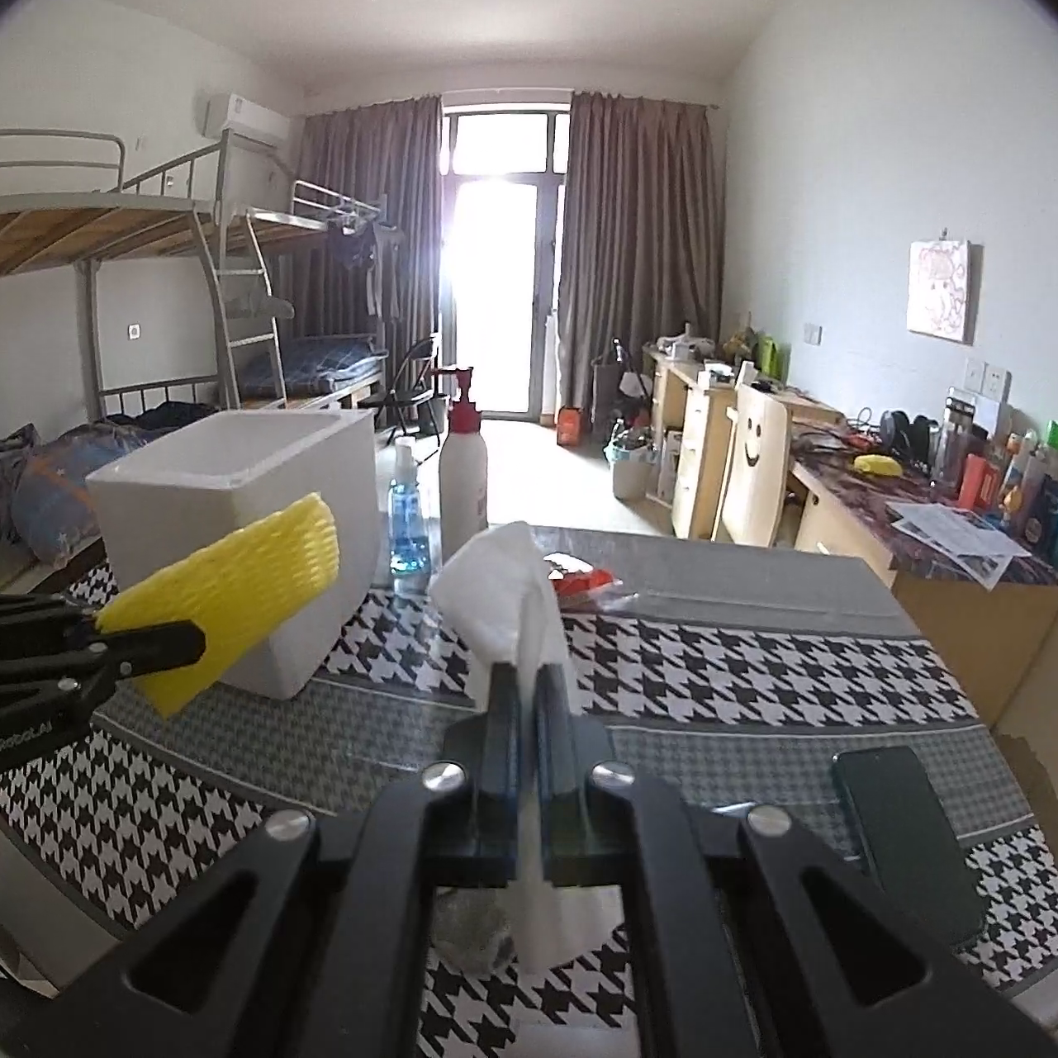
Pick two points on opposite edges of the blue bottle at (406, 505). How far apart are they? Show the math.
Real span ≈ 13.3 cm
Endpoints: (403, 437), (410, 576)
Span in pixels = √((410 − 403)² + (576 − 437)²) = 139 px
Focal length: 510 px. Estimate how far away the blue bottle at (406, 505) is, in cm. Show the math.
Distance = focal length × real span / span in pixels = 510 × 13.3 / 139 = 48.8 cm
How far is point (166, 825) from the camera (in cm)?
20.8
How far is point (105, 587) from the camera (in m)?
0.409
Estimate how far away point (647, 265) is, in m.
3.202
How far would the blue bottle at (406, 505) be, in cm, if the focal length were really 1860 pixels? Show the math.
Distance = focal length × real span / span in pixels = 1860 × 13.3 / 139 = 178.0 cm
